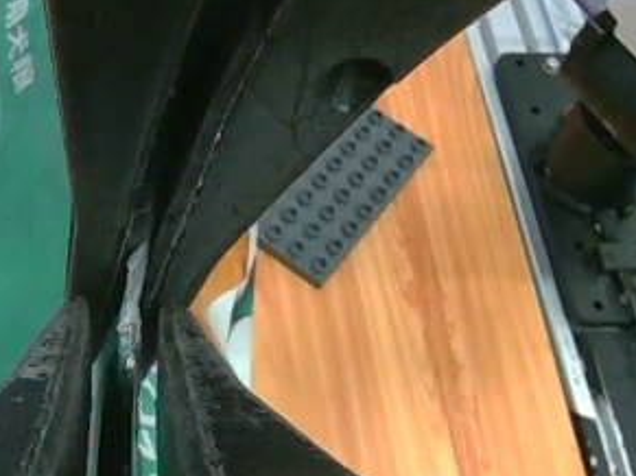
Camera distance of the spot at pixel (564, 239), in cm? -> 60.8 cm
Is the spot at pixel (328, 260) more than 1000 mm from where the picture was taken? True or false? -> false
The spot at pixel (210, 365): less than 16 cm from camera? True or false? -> true
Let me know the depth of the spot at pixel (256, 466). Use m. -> 0.087 m
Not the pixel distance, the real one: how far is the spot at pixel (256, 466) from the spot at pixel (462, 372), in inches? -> 18.8 in
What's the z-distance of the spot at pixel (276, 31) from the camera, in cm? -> 10.7 cm
